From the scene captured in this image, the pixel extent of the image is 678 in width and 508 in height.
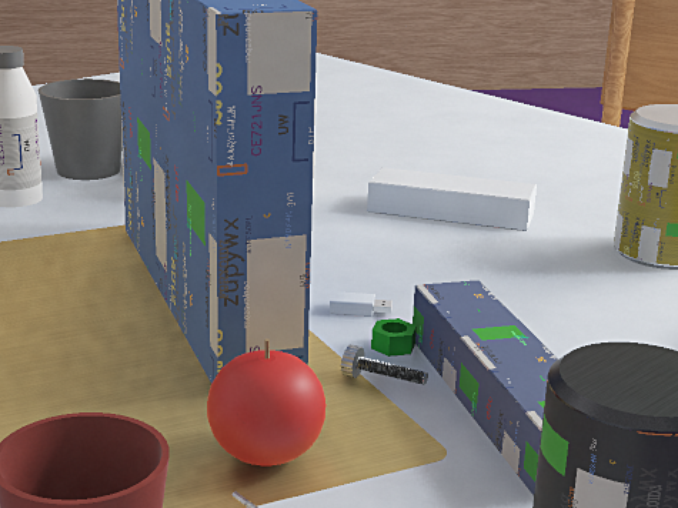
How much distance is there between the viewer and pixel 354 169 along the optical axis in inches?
43.63

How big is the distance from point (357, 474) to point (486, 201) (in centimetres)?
40.3

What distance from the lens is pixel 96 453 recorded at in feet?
1.643

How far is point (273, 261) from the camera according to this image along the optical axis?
66.2 centimetres

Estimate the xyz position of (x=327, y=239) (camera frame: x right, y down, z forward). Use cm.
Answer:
(-0.9, -1.2, 93.1)

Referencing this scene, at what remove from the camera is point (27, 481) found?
487mm

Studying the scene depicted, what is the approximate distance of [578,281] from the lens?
2.837 ft

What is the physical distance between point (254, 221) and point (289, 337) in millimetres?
76

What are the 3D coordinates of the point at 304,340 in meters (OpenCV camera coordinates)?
(-0.020, 0.050, 0.687)

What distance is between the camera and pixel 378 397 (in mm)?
686

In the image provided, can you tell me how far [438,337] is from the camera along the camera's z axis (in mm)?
712

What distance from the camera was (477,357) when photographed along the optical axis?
65.5 centimetres

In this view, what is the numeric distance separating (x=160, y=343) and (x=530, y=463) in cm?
26.1
